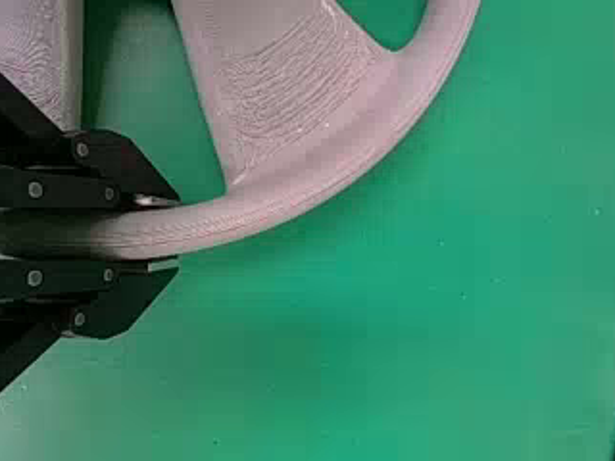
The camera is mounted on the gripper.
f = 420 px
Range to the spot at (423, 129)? 25.2 cm, roughly.
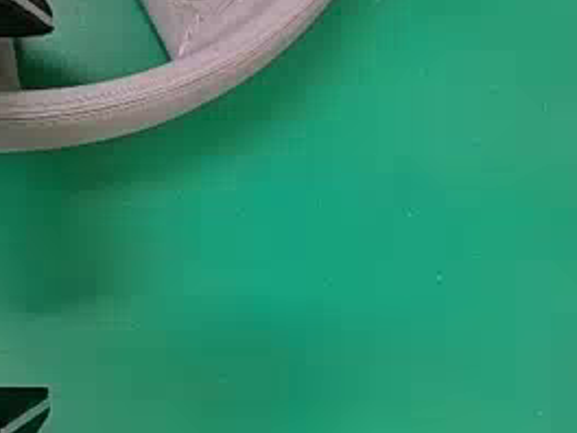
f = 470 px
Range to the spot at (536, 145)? 29.7 cm, roughly.
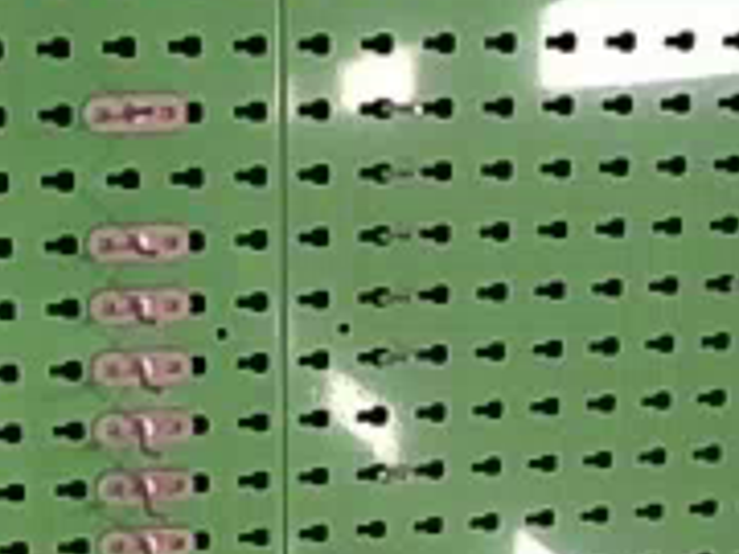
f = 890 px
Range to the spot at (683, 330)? 81.9 cm, roughly.
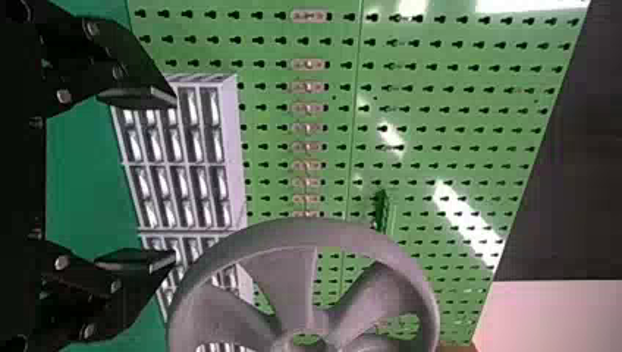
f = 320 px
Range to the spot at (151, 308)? 78.3 cm, roughly.
